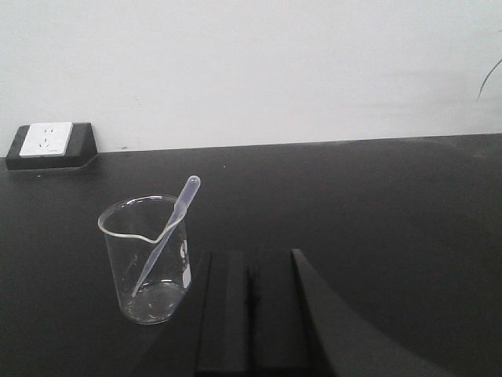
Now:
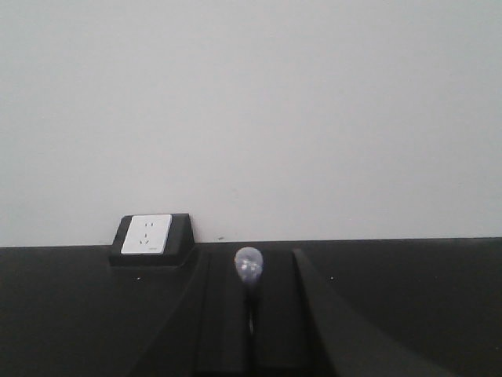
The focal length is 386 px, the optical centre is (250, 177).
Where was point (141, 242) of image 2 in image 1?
[41, 145]
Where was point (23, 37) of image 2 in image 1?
out of view
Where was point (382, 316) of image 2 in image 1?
[262, 185]
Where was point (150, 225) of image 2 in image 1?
[50, 131]
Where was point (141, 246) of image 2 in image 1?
[41, 149]
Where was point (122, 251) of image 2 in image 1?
[21, 154]
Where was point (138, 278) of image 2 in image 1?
[38, 176]
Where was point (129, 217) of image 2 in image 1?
[27, 125]
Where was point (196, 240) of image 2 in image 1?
[99, 150]
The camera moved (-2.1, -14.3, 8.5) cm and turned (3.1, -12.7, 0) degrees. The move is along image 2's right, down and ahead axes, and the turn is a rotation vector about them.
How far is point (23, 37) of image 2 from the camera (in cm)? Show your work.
Match in image 1: out of view, so can't triangulate
Depth by eye ≈ 73.3 cm
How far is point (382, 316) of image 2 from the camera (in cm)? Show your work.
Match in image 1: (262, 185)
Lens distortion: small
Corrected for the turn = (262, 185) rotated by (-3.1, 12.7, 0) degrees = (350, 207)
Shift in y = 207 - 316 = -109 px
Pixels from centre = 207 - 177 = 30 px
Depth = (focal length · move down - pixels from centre · move ahead) / shift = (386 · (-14.3) - 30 · 8.5) / (-109) = (-5519.8 - 255) / (-109) = -5774.8 / (-109) = 53.0 cm
